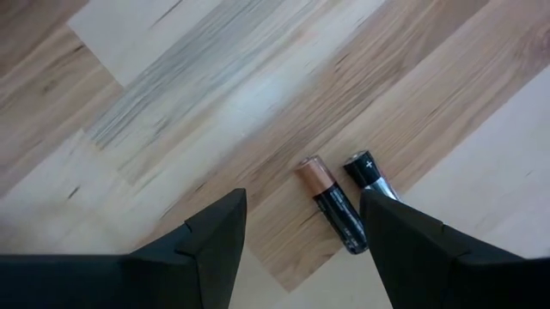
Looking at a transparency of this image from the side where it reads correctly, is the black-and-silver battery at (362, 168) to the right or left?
Right.

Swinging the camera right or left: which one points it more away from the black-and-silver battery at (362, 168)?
Left.

